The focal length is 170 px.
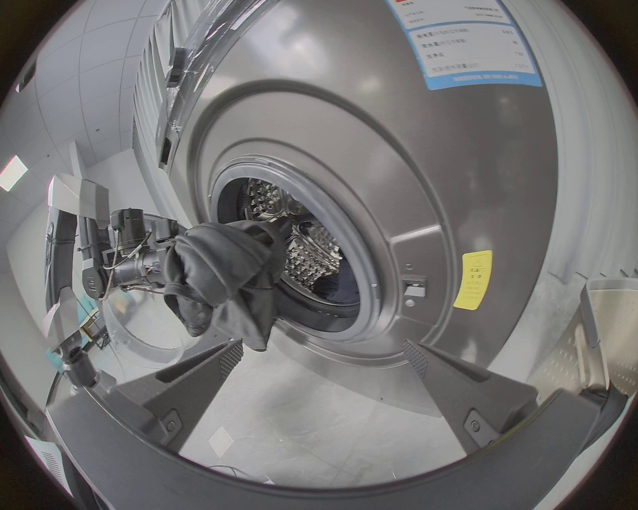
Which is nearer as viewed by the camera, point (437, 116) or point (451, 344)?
point (437, 116)

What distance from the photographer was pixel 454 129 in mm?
62

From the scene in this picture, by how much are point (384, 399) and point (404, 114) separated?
0.548 metres

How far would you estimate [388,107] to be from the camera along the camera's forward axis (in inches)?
2.90

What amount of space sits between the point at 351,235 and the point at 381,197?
0.137 feet

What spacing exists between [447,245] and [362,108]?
0.102m

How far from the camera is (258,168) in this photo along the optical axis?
15.5cm

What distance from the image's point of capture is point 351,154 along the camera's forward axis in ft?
0.350

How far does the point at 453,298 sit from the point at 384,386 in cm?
30.1

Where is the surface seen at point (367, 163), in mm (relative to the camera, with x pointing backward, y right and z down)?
(-104, 32, -61)

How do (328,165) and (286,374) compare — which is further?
(286,374)

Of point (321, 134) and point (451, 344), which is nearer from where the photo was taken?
point (321, 134)

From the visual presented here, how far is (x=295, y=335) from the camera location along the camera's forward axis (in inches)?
15.51

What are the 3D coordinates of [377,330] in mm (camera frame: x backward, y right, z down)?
(-202, 73, 95)

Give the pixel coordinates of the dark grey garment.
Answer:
[220,279]

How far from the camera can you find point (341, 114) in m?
0.091

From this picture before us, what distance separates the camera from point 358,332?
226 mm

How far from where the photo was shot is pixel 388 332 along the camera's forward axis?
19.4 centimetres
